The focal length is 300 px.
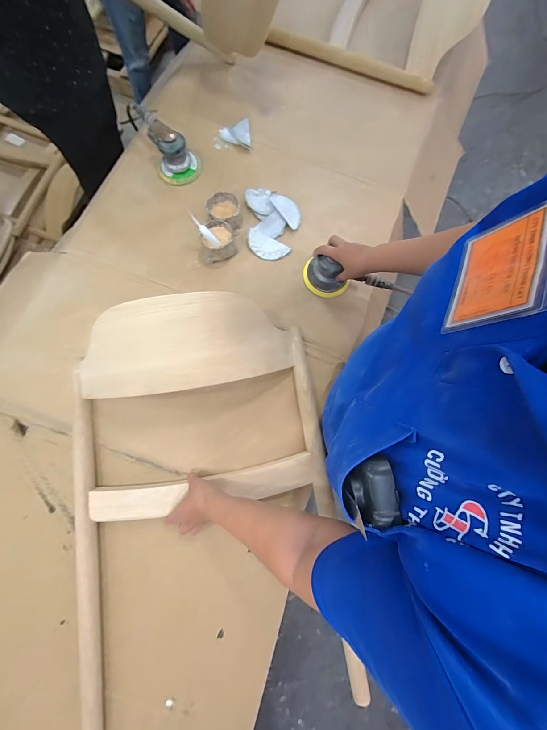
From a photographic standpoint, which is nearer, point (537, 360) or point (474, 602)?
point (474, 602)

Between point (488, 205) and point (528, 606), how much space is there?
6.812ft

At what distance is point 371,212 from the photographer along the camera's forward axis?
0.809 metres

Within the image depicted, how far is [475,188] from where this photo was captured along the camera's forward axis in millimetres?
1634

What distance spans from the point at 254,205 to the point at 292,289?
0.808ft

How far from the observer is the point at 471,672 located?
0.449 feet

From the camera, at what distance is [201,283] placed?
0.737 m

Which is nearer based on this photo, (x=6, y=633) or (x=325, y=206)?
(x=6, y=633)

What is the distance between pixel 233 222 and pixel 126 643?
0.892 meters

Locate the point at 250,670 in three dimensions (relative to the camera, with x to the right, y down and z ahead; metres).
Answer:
(-0.044, 0.579, 0.577)

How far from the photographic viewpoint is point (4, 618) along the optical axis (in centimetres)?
57.4

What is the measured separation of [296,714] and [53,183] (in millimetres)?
2393

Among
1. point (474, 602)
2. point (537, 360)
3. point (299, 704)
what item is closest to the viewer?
point (474, 602)

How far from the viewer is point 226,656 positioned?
58.2 centimetres

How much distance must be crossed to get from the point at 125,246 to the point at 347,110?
73.1cm

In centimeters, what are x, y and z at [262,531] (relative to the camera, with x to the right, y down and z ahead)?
(-1.6, 22.8, 41.6)

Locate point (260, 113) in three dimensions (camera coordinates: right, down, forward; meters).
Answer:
(-0.037, -0.699, 0.846)

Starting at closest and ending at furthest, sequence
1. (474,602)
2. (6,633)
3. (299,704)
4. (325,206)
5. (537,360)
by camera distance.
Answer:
(474,602), (537,360), (6,633), (325,206), (299,704)

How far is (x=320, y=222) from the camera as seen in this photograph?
0.794 meters

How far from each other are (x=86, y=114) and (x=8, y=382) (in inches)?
28.16

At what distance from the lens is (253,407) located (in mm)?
697

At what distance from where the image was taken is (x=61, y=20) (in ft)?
2.185
